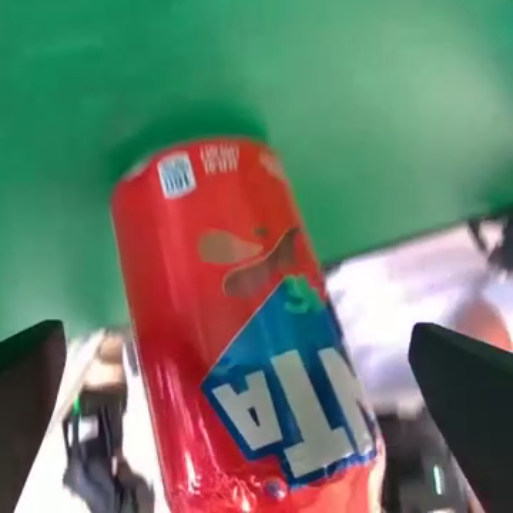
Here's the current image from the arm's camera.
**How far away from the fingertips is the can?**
Close to 1.7 cm.

